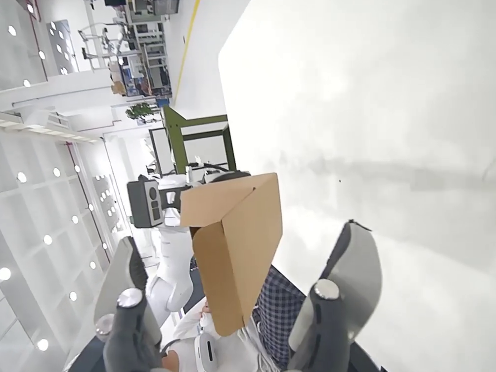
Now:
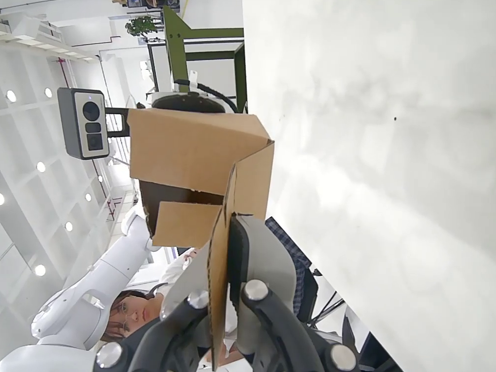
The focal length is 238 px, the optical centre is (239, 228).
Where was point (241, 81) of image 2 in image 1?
[229, 151]
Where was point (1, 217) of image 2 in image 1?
[7, 292]
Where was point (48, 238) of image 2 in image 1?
[52, 309]
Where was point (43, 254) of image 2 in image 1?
[46, 327]
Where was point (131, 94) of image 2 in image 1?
[133, 167]
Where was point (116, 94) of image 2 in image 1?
[119, 169]
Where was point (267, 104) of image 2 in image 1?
[253, 171]
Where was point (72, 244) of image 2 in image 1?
[76, 314]
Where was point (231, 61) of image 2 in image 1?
[220, 137]
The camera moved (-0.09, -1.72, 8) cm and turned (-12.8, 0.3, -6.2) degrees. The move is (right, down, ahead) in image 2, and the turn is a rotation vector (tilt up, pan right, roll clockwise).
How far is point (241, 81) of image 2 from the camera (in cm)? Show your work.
In image 1: (229, 151)
Lens distortion: small
With the camera's turn undone = (229, 151) rotated by (12.8, -0.3, 6.2) degrees = (239, 86)
Disparity in y = 86 − 81 = 5 px, too small to triangulate
Depth ≈ 106.2 cm
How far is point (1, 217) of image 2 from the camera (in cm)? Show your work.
In image 1: (7, 292)
Lens distortion: too large to triangulate
Depth ≈ 351.2 cm
